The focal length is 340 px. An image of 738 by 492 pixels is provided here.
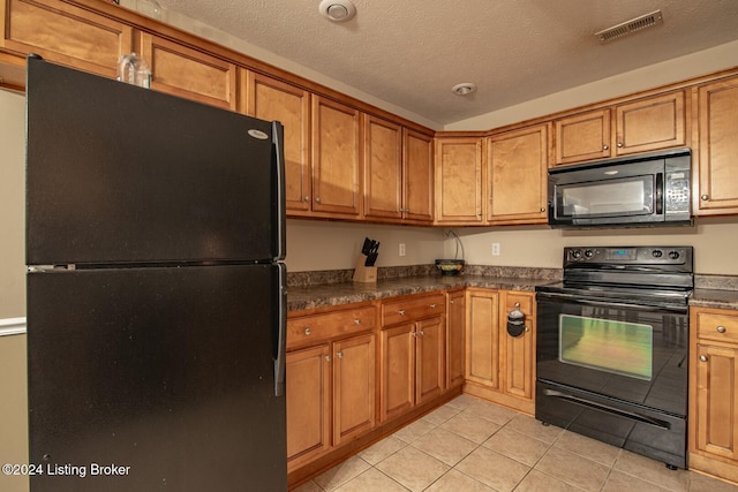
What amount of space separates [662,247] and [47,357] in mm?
3150

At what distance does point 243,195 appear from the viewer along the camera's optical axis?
1.22 metres

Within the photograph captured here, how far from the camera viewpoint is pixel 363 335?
2.00m

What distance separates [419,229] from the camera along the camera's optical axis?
3248 mm

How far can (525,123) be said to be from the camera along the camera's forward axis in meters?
2.68

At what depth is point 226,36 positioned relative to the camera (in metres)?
2.07

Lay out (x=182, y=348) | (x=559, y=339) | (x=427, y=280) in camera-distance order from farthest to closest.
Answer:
(x=427, y=280), (x=559, y=339), (x=182, y=348)

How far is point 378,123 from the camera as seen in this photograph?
2.46 metres

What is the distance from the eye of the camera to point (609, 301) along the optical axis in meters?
2.08

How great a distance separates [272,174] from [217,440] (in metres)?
0.95

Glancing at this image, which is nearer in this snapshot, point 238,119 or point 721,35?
point 238,119

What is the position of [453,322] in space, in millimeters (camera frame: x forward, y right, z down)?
(2615, 643, 578)

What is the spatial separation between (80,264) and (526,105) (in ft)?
10.7

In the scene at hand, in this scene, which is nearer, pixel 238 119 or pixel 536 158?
pixel 238 119

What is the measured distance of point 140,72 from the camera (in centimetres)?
139

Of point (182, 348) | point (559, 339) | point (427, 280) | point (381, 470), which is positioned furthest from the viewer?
point (427, 280)

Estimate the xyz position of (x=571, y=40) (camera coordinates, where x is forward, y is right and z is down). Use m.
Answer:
(2.10, 1.24, -1.25)

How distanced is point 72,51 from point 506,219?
275 centimetres

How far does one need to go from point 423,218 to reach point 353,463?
179cm

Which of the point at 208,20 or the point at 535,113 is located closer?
the point at 208,20

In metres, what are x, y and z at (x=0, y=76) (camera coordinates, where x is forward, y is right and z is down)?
(1.27, -1.36, -0.62)

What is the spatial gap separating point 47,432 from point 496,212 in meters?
2.83

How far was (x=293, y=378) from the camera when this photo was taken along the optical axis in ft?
5.54
